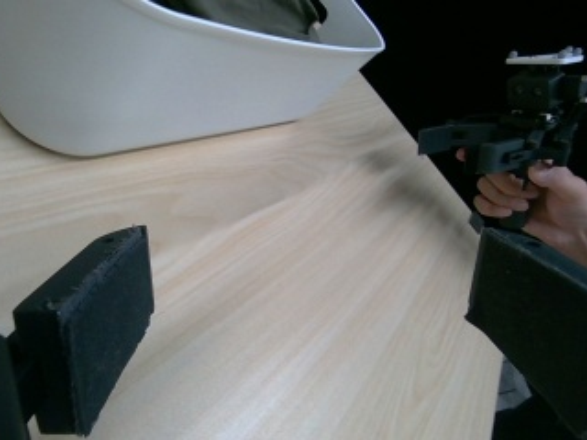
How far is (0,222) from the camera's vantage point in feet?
0.507

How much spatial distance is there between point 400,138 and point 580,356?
482mm

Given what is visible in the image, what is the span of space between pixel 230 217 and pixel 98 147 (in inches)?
3.34

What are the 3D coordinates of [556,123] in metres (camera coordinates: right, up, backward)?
(0.235, 0.086, -0.363)

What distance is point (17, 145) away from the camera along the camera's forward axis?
0.578 ft

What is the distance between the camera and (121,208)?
19.5cm

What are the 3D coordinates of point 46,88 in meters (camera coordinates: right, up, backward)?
(-0.098, 0.052, -0.153)

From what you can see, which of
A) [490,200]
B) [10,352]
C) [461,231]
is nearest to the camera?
[10,352]

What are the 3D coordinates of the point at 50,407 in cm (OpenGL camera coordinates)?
(-4.0, -3.1, -6.3)

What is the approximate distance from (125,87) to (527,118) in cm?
36.0

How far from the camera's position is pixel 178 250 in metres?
0.204

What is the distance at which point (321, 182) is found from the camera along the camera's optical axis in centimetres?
33.6

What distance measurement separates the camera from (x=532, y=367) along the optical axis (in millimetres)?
80

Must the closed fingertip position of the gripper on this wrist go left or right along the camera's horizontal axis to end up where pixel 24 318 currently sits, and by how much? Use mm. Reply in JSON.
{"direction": "left", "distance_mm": 45}

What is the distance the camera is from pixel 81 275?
0.068 metres

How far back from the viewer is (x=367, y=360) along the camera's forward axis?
0.829 feet

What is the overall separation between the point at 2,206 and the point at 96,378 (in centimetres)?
12.8

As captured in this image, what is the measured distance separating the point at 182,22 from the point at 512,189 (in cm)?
36.0

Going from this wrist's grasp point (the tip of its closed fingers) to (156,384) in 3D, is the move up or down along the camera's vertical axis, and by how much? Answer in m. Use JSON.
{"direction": "down", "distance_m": 0.060}

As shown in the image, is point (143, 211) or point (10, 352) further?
point (143, 211)

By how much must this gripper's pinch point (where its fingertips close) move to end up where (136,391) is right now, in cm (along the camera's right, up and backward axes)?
(-6.7, -6.0, -4.1)

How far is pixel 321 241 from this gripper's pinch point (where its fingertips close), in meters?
0.177

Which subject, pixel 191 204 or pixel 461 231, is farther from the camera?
pixel 461 231

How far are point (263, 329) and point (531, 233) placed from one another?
34.5 cm

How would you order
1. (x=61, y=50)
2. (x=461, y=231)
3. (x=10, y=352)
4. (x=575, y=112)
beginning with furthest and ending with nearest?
(x=461, y=231) > (x=575, y=112) > (x=61, y=50) > (x=10, y=352)

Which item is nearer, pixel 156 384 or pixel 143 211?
pixel 156 384

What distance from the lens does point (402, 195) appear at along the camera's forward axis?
429 millimetres
